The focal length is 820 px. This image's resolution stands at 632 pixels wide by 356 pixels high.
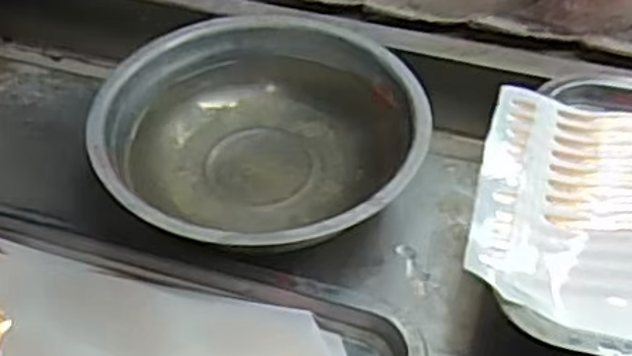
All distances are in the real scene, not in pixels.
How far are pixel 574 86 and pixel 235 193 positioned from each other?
0.711ft

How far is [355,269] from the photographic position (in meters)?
0.486

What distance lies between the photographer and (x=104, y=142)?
492mm

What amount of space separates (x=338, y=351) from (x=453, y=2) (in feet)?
1.012

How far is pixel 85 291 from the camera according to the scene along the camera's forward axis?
46.0 cm

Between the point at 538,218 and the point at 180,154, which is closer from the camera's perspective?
the point at 538,218

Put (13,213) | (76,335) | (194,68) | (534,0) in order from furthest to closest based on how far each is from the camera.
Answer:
(534,0) > (194,68) > (13,213) > (76,335)

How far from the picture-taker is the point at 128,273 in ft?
1.546

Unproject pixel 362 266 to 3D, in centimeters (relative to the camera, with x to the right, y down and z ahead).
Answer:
(2.7, 5.2, 48.8)

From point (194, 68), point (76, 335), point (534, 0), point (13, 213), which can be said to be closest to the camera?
point (76, 335)

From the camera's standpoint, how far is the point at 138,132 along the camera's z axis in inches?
21.05

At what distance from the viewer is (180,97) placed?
553 millimetres

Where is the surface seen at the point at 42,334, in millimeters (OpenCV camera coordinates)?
(-150, 86, 439)

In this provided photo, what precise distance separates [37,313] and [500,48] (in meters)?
0.346

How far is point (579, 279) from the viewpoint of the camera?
1.371 ft

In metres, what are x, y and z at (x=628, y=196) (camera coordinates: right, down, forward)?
(0.170, 0.010, 0.463)

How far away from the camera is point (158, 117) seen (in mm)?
545

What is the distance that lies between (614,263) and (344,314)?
5.52 inches

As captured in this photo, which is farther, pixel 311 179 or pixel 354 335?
pixel 311 179

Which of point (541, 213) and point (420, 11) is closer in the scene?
point (541, 213)

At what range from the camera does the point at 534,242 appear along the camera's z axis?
43.0 centimetres

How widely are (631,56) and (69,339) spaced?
1.344 feet

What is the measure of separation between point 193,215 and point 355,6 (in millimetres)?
216
